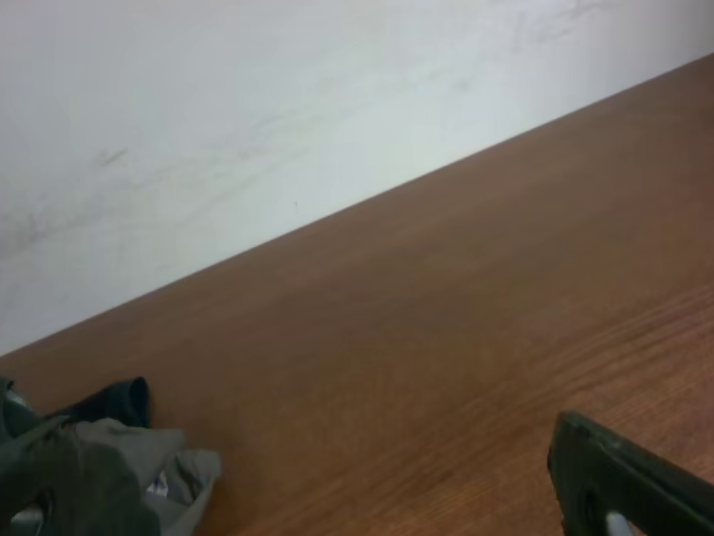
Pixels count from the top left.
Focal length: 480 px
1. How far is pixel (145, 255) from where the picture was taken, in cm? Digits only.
58.2
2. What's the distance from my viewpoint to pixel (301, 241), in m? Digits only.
0.603
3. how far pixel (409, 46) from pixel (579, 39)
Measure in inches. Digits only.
10.2
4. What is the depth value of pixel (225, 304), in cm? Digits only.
51.8
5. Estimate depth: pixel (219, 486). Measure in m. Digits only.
0.311
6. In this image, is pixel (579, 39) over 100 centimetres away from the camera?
No.
